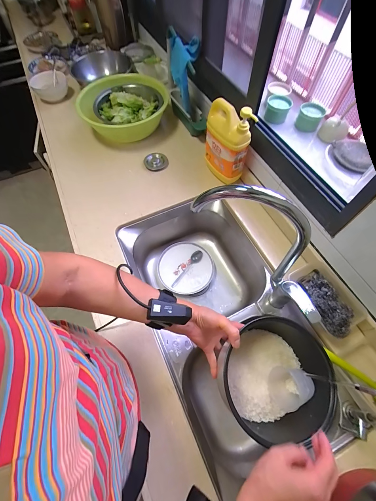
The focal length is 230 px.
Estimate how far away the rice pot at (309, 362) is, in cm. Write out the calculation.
Opposite edges: (269, 315), (269, 448)
Physical size ≈ 26.0 cm
Size in the image = 448 - 315 = 133 px
Depth = focal length * physical size / size in the image = 230 * 26.0 / 133 = 45.0 cm
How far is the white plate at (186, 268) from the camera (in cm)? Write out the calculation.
Opposite edges: (157, 268), (215, 268)
Physical size ≈ 21.4 cm
Size in the image = 215 - 157 = 58 px
Depth = focal length * physical size / size in the image = 230 * 21.4 / 58 = 84.9 cm
